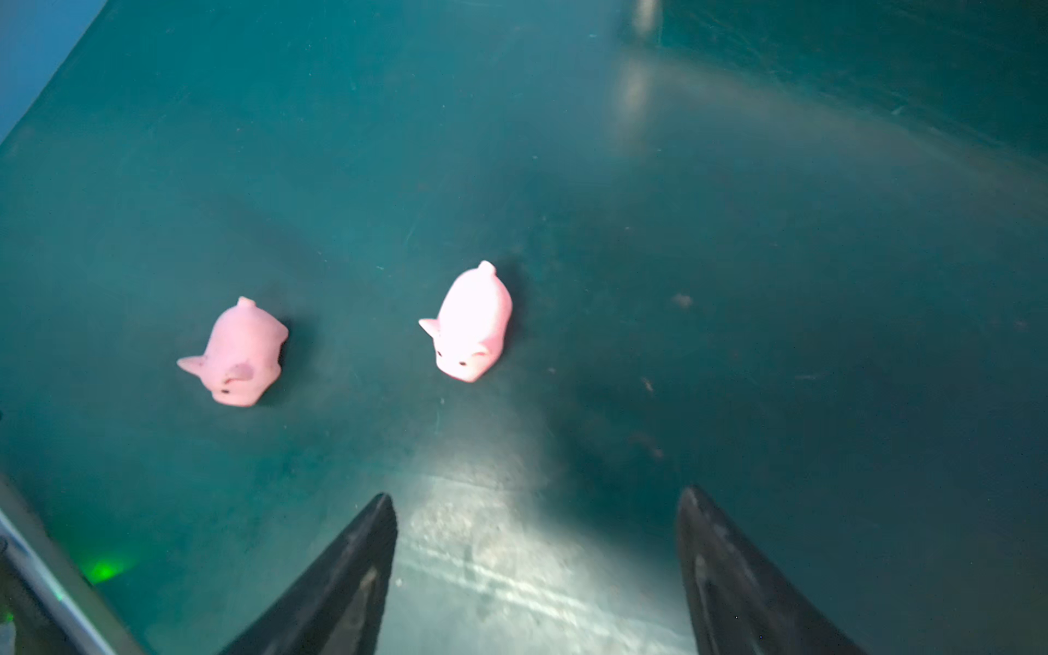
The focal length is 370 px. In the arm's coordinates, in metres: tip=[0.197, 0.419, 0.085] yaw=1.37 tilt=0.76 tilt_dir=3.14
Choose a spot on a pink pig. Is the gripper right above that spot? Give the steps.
Pink pig: pixel (238, 369)
Where the gripper would land: (552, 475)
Error right in the image ≈ -0.142 m
Error up in the image ≈ 0.045 m
Image right, in the arm's axes = (cos(yaw), sin(yaw)) = (cos(1.37), sin(1.37)) = (0.199, 0.980)
Image up, in the arm's axes = (-sin(yaw), cos(yaw)) = (-0.980, 0.199)
Move = error right × image right + error up × image up = -0.142 × (0.199, 0.980) + 0.045 × (-0.980, 0.199) = (-0.072, -0.130) m
Goal = tip + move = (0.197, 0.419) + (-0.072, -0.130) = (0.125, 0.289) m
Distance to move = √((-0.072)² + (-0.130)²) = 0.149 m
Lined up (within 0.02 m)? 0.149 ≥ 0.02, so no
